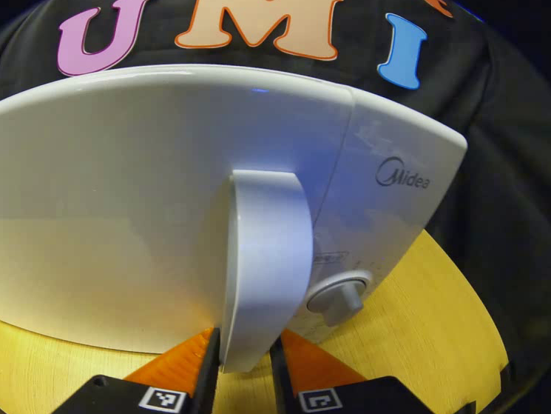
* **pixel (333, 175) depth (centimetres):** 8.1
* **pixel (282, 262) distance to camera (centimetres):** 6.1
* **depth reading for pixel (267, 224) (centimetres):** 6.3
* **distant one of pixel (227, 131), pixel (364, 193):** pixel (364, 193)
